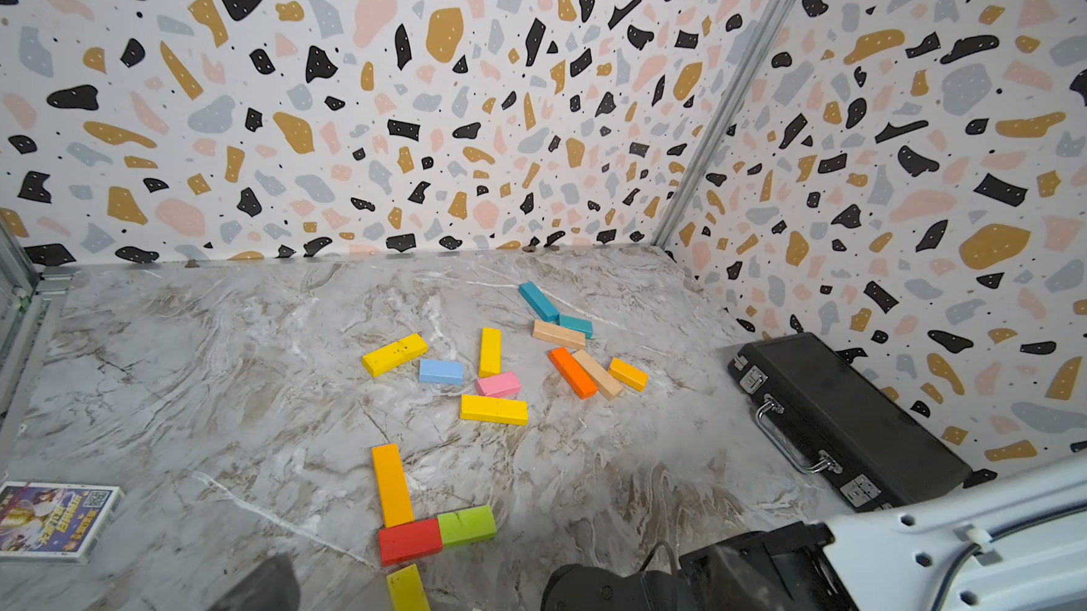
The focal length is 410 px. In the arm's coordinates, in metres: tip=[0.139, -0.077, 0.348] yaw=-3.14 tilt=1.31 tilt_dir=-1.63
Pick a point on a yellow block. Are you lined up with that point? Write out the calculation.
Yellow block: pixel (408, 607)
Spot straight below the gripper: below the image
Gap right in the image ≈ -0.006 m
Gap up in the image ≈ 0.088 m
Image right, in the arm's axes = (cos(yaw), sin(yaw)) = (cos(-3.14), sin(-3.14)) = (-1.000, -0.002)
Image up, in the arm's axes = (-sin(yaw), cos(yaw)) = (0.002, -1.000)
Move = gap right × image right + gap up × image up = -0.006 × (-1.000, -0.002) + 0.088 × (0.002, -1.000) = (0.006, -0.088) m
New position = tip + move = (0.139, -0.077) + (0.006, -0.088) = (0.145, -0.165) m
Length of the move = √(0.006² + (-0.088)²) = 0.088 m
Lined up (within 0.02 m)? 0.088 ≥ 0.02, so no
